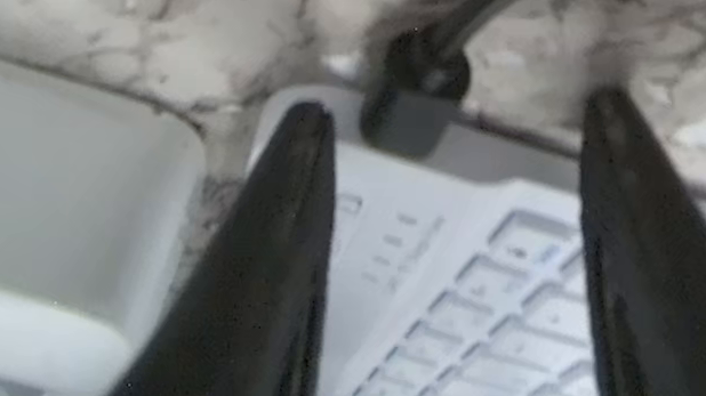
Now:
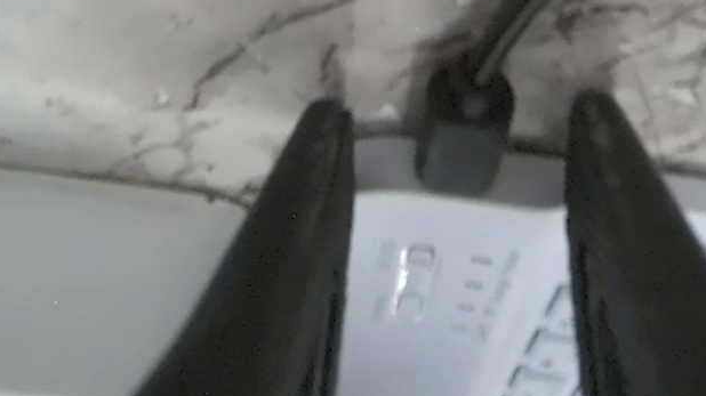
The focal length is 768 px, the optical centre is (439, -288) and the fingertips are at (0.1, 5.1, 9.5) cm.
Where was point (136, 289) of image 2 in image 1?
[68, 189]
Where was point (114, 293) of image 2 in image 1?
[49, 189]
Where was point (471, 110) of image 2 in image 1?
[431, 82]
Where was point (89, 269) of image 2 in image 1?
[26, 161]
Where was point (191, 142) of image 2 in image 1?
[149, 51]
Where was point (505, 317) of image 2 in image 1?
[416, 275]
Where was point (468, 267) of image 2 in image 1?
[392, 223]
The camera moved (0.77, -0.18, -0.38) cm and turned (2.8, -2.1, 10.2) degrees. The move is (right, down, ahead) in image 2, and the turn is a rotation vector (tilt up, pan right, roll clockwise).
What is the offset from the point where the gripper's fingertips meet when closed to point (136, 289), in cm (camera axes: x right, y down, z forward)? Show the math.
In image 1: (68, 189)
Lens distortion: small, but non-square pixels can throw off triangulation
Estimated depth: about 10.5 cm
Right of the camera: about -4.2 cm
Down from the camera: about 7.4 cm
Offset = (right, down, depth) - fingertips = (-4.2, 7.4, 10.5) - (0.1, 5.1, 9.5) = (-4.3, 2.3, 1.0) cm
Would closing now pinch that exact spot? no
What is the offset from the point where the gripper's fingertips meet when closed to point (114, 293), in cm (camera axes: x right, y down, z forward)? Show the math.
In image 1: (49, 189)
Lens distortion: small, but non-square pixels can throw off triangulation
Estimated depth: about 10.4 cm
Right of the camera: about -4.4 cm
Down from the camera: about 7.4 cm
Offset = (right, down, depth) - fingertips = (-4.4, 7.4, 10.4) - (0.1, 5.1, 9.5) = (-4.5, 2.3, 0.9) cm
Would closing now pinch that exact spot? no
